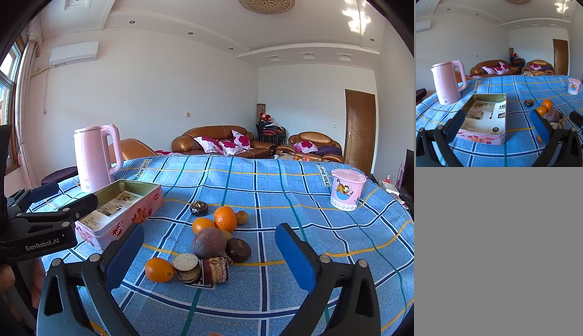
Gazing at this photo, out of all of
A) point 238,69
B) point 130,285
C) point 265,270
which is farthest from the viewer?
point 238,69

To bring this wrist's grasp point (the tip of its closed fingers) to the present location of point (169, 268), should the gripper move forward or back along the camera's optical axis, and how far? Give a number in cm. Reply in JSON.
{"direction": "forward", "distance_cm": 3.3}

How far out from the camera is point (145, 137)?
238.4cm

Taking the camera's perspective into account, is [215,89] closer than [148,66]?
No

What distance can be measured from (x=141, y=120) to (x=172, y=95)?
0.750 meters

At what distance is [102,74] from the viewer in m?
1.596

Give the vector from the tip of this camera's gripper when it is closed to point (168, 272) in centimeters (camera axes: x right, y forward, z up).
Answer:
(-4.8, 2.9, -7.4)

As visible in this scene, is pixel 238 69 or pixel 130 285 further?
pixel 238 69

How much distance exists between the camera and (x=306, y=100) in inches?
127.45

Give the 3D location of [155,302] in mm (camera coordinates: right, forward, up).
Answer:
(-61, 133, -143)

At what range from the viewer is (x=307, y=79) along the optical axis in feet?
9.816

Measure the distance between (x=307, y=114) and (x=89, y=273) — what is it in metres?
4.525

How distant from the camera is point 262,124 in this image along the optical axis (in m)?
3.847

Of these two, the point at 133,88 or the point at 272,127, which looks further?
the point at 272,127

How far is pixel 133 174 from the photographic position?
532mm

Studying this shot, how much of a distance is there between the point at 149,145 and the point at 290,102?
3700mm

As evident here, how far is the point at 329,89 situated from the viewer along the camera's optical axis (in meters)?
2.663

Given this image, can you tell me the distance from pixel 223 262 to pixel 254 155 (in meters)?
2.840

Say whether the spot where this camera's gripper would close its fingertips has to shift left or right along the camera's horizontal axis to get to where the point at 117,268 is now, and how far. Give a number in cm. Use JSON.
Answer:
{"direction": "left", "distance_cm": 5.0}

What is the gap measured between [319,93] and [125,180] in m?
4.521

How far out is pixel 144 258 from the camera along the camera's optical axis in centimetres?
20.2

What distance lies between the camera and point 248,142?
3.235 metres

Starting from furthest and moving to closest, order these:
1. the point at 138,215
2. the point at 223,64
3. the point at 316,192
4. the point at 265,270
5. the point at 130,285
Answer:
the point at 223,64, the point at 316,192, the point at 138,215, the point at 265,270, the point at 130,285

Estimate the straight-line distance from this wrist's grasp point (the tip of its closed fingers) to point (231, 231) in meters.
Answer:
0.138

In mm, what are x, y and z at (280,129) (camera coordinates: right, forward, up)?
(1832, 3684, 1257)

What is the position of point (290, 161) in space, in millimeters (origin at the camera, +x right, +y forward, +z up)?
(270, 477, 53)

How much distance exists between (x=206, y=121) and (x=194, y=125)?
1.041ft
